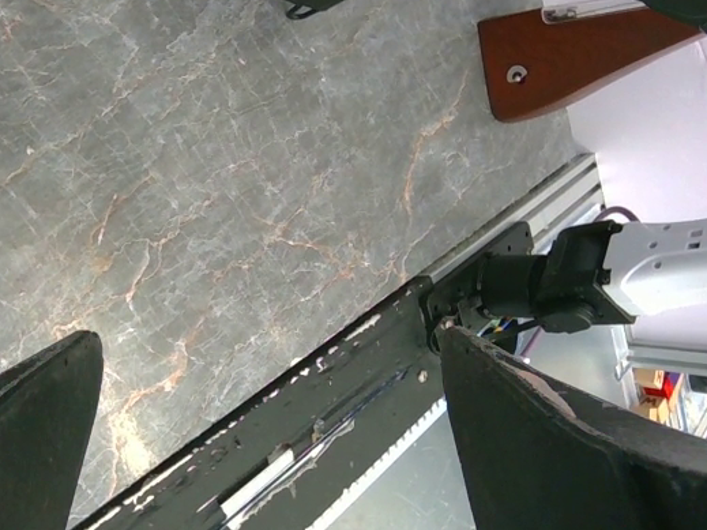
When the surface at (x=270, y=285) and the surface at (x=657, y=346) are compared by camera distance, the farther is the surface at (x=657, y=346).
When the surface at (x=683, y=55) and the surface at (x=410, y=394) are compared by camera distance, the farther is the surface at (x=683, y=55).
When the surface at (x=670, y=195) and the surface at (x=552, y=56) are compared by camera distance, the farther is the surface at (x=670, y=195).
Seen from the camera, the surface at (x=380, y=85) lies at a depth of 21 inches.
